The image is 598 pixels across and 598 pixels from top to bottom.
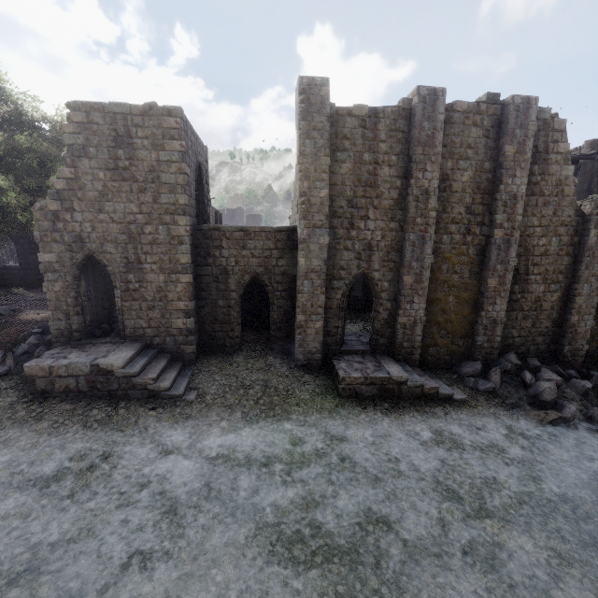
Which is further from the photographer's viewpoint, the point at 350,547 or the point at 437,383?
the point at 437,383

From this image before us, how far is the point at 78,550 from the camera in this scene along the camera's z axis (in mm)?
6984

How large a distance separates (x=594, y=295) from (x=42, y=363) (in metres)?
25.2

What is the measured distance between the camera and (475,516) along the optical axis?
8.62 metres

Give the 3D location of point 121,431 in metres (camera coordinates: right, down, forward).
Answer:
(-6.08, 4.54, 10.27)

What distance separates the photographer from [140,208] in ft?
41.0

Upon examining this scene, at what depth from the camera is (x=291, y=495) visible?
8828mm

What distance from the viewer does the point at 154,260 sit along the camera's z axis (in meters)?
13.0

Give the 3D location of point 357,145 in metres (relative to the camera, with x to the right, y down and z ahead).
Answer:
(2.57, -6.77, 13.17)

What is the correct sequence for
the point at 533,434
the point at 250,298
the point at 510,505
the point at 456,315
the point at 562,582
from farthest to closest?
1. the point at 250,298
2. the point at 456,315
3. the point at 533,434
4. the point at 510,505
5. the point at 562,582

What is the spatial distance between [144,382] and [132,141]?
957 centimetres

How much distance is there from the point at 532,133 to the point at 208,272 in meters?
16.0

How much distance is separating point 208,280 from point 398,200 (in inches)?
383

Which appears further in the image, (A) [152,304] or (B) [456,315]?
(B) [456,315]

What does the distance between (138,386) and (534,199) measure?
19.6 m

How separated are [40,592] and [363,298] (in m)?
21.1

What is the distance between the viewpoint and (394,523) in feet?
27.0

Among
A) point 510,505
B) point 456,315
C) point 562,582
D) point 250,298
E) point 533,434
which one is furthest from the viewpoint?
point 250,298

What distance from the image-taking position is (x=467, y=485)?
9609 mm

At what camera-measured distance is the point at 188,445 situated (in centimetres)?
1009

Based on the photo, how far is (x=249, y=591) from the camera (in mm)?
6496

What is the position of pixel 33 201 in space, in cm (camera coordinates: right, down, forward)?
(-1227, -451, 1380)

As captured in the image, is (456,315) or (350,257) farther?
(456,315)
